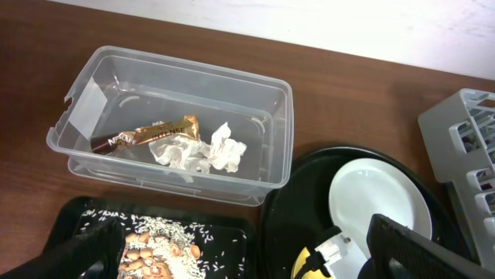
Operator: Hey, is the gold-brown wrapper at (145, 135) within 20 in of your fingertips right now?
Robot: Yes
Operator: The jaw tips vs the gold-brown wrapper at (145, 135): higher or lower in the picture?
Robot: Lower
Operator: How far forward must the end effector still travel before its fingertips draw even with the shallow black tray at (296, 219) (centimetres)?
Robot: About 24.8 cm
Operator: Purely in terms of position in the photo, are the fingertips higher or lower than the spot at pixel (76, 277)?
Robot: Higher
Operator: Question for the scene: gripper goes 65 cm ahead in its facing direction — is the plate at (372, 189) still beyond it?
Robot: No
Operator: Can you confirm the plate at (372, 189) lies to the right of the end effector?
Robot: Yes
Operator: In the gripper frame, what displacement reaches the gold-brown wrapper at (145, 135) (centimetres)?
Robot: Left by 16.7 cm, down by 10.0 cm, forward by 29.8 cm
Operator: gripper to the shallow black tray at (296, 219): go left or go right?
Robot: Right
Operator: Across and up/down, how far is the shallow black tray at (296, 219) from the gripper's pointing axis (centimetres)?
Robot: Right by 8.1 cm, down by 23.2 cm
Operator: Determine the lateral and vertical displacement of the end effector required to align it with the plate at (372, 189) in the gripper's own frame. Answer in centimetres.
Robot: Right by 23.1 cm, down by 21.4 cm
